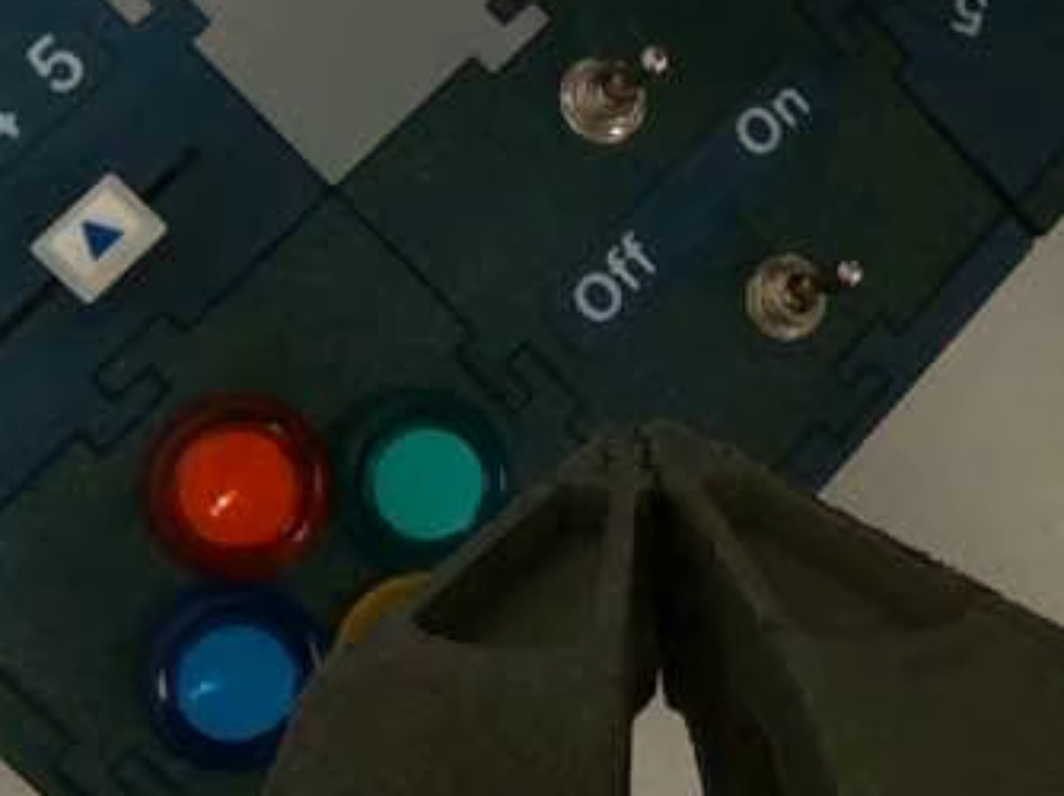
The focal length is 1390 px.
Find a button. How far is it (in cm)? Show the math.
Position in the image: (234, 482)
Edges: (144, 485), (329, 485)
Apparent span = 329 - 144 = 185 px
Physical span ≈ 3.2 cm
Depth = focal length * physical span / apparent span = 1390 * 3.2 / 185 = 24.0 cm
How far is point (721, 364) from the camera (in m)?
0.273
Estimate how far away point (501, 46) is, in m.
0.267
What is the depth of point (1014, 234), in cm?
29.1
